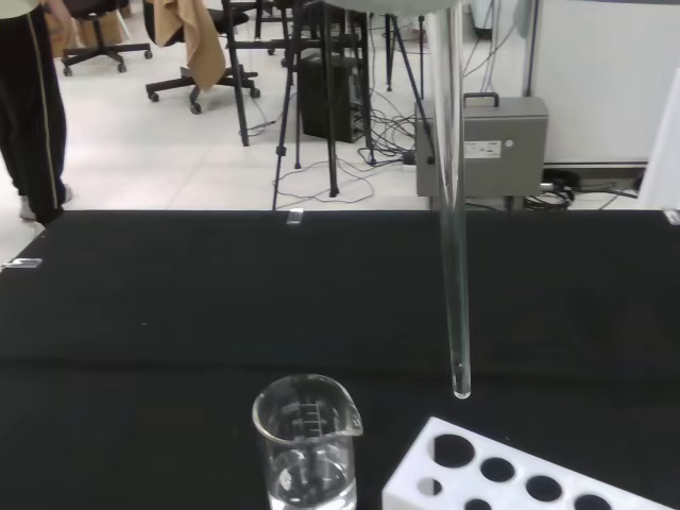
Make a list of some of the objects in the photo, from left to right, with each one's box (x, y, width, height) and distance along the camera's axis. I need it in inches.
brown cloth: [146, 0, 80, 90]; 131.0 in
clear glass beaker: [253, 374, 109, 136]; 19.0 in
black computer tower: [298, 52, 65, 90]; 116.7 in
gray metal box: [415, 96, 133, 101]; 89.5 in
whiteboard: [531, 0, 149, 165]; 92.6 in

